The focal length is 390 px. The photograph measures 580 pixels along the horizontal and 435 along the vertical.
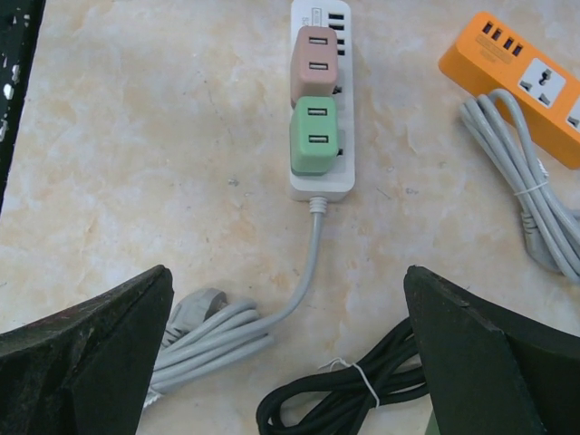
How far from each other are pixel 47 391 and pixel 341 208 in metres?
0.257

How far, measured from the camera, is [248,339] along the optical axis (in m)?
0.266

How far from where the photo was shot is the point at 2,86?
303 millimetres

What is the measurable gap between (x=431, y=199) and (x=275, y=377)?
0.617 ft

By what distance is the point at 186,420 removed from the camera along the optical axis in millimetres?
277

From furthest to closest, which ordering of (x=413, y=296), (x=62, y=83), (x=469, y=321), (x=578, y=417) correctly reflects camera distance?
(x=62, y=83) > (x=413, y=296) > (x=469, y=321) > (x=578, y=417)

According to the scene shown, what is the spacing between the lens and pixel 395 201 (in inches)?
12.55

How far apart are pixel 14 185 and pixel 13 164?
0.053 ft

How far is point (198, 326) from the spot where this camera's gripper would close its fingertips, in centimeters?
14.0

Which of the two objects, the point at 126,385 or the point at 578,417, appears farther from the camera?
the point at 126,385

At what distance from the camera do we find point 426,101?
33.7cm

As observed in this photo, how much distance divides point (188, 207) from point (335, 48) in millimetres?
156

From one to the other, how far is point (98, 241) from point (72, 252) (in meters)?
0.020

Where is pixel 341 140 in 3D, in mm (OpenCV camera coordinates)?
(38, -57, 290)

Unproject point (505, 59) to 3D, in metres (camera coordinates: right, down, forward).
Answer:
(0.178, -0.131, 0.317)

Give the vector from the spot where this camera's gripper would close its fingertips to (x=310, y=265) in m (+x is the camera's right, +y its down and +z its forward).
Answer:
(0.015, 0.015, 0.148)

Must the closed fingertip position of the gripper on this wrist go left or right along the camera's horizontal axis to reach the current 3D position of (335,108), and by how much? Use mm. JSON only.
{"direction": "right", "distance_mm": 28}

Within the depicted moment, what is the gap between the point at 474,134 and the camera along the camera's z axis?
0.309 metres

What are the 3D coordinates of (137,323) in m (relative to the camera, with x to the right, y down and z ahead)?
(-0.045, 0.032, 0.117)

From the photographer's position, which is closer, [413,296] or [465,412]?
[465,412]

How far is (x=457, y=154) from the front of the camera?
33.1 centimetres

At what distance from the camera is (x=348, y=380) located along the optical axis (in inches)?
10.64

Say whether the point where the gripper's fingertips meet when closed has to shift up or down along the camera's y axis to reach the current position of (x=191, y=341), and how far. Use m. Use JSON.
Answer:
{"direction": "down", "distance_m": 0.060}

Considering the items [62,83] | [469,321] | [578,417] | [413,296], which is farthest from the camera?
[62,83]

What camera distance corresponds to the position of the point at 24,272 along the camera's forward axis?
0.284 metres

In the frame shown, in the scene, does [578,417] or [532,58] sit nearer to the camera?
[578,417]

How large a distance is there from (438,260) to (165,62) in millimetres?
273
